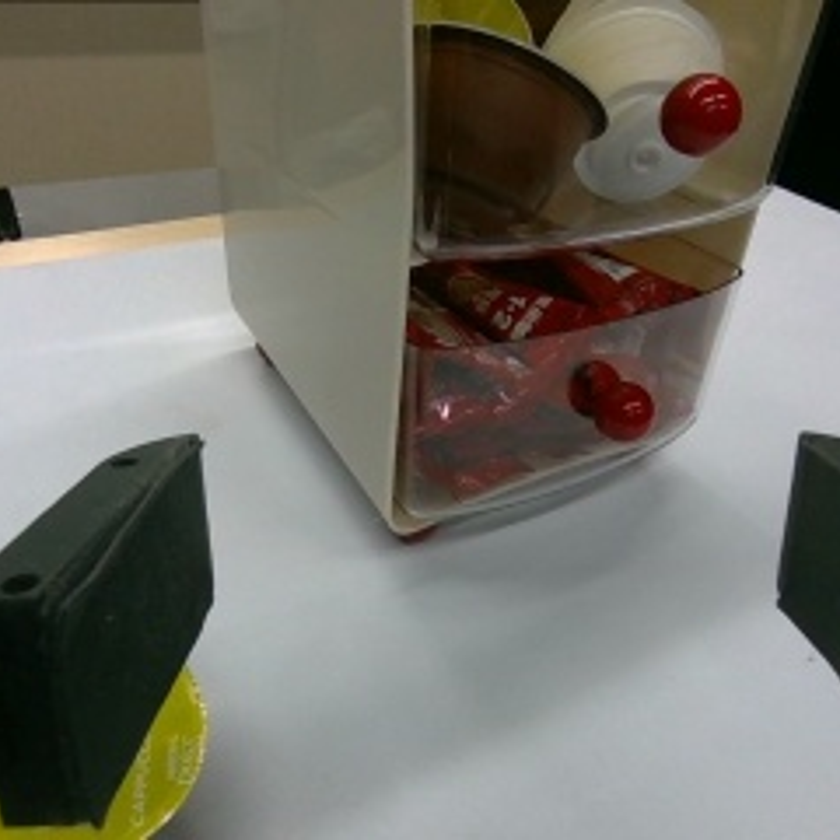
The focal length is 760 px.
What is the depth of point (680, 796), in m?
0.182
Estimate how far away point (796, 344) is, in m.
0.379
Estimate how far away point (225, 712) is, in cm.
19.3
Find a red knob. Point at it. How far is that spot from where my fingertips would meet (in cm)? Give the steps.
Where the fingertips would meet: pixel (502, 470), depth ~ 11.4 cm
Red knob: pixel (701, 103), depth ~ 16.4 cm
Forward = object depth - fingertip depth = 16.4 - 11.4 = 5.0 cm
Right of the fingertips ~ 4.8 cm
Down from the fingertips ~ -7.6 cm
Distance = sqrt(forward**2 + right**2 + down**2) = sqrt(5.0**2 + 4.8**2 + (-7.6)**2) = 10.3 cm
